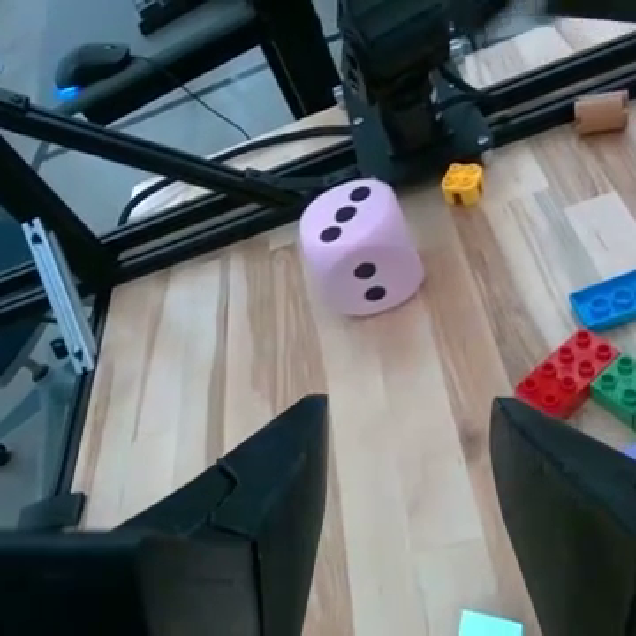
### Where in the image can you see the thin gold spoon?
not in view

### Can you see the red block? Reply YES or NO.
YES

### Find the pink die and give the pixel.
x=361, y=251

